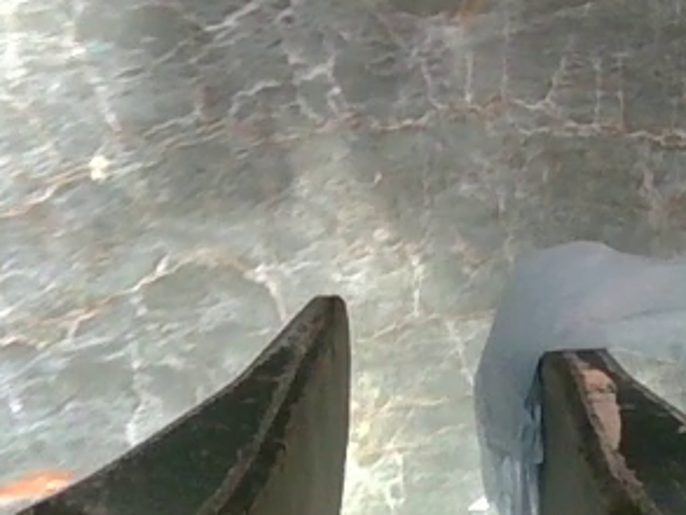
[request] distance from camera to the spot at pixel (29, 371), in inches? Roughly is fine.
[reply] The depth is 7 in.
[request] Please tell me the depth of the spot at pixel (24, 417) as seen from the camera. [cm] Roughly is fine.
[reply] Roughly 18 cm from the viewpoint.
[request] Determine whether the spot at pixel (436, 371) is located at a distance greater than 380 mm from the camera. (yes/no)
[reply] no
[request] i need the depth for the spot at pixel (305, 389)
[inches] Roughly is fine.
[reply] Depth: 4 in.
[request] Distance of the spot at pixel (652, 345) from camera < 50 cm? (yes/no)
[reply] yes
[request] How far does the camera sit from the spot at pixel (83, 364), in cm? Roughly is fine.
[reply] Roughly 18 cm.
